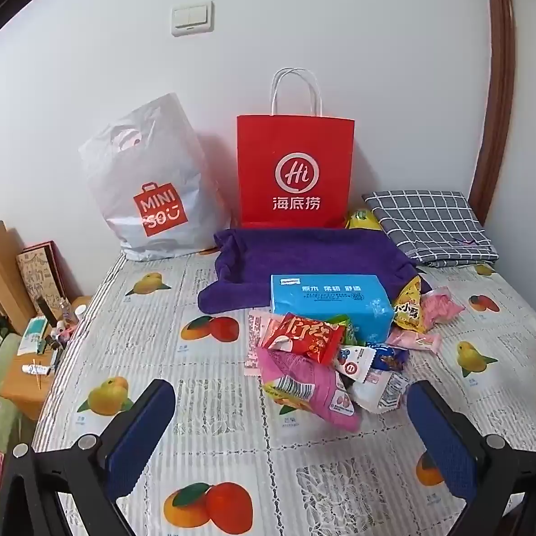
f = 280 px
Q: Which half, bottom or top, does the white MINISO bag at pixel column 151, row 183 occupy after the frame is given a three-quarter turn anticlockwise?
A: Top
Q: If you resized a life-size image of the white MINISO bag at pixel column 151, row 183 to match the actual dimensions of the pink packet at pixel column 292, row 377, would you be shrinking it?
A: Yes
